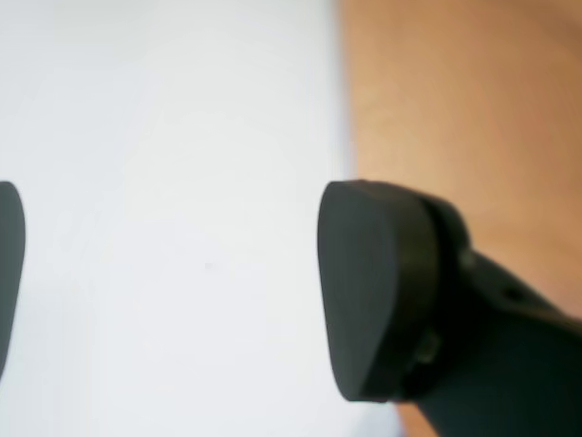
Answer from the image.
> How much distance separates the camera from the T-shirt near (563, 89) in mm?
It's roughly 247 mm from the lens.
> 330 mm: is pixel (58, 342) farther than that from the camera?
no
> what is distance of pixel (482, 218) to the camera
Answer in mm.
It's about 231 mm away.
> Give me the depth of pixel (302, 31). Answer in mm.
Pixel (302, 31) sits about 237 mm away.
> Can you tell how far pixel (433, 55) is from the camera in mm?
Around 244 mm.
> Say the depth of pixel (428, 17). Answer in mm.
Looks like 247 mm.
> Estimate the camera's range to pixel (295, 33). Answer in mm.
I'd say 236 mm.
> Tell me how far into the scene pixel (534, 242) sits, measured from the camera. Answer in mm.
Roughly 232 mm.
